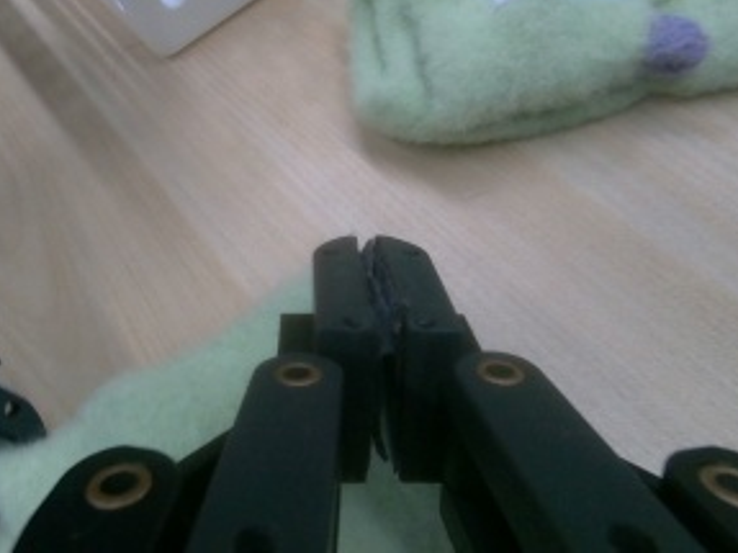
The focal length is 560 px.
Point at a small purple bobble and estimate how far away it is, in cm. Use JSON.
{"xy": [680, 42], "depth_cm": 13.2}
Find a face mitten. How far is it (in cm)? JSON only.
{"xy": [523, 32], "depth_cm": 13.6}
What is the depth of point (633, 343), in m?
0.123
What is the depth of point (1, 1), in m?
0.234
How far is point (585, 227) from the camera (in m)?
0.137
